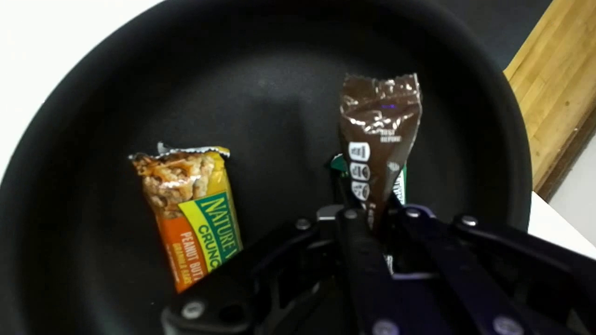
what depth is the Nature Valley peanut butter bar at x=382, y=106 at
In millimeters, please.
Depth: 129 millimeters.

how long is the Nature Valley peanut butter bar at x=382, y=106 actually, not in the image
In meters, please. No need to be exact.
Looks like 0.05 meters.

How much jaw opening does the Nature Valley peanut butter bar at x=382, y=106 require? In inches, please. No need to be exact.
The Nature Valley peanut butter bar at x=382, y=106: about 1 inch.

